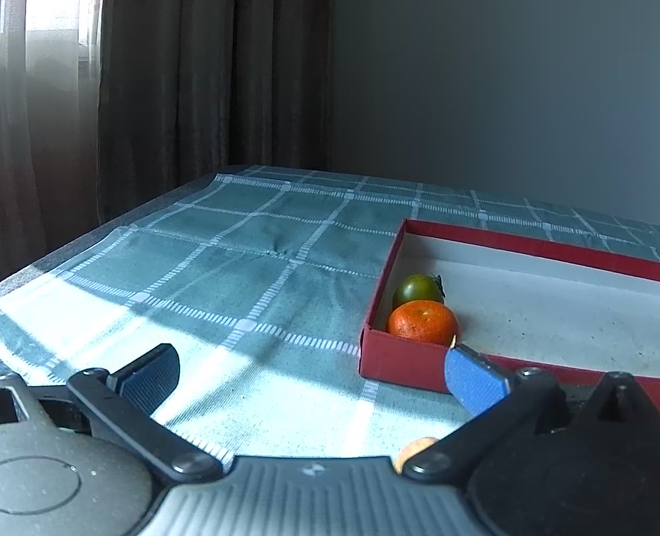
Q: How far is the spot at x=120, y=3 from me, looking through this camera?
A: The spot at x=120, y=3 sits about 0.613 m away.
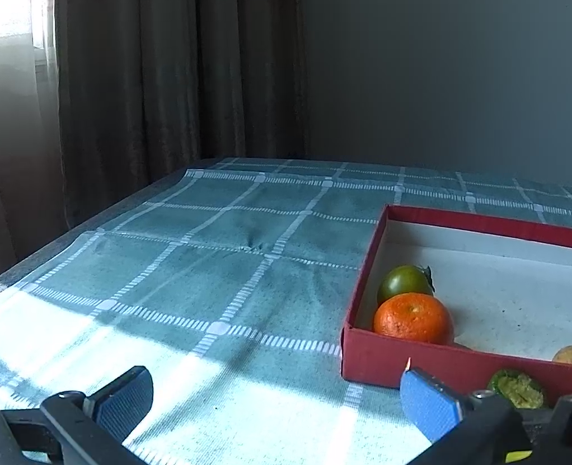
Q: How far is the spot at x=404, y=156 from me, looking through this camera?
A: The spot at x=404, y=156 sits about 1.238 m away.
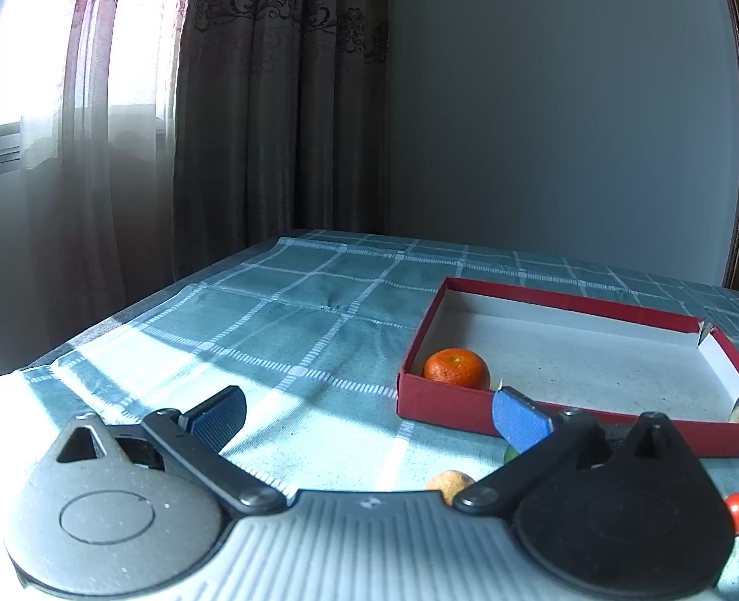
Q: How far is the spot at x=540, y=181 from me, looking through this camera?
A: The spot at x=540, y=181 sits about 1.079 m away.
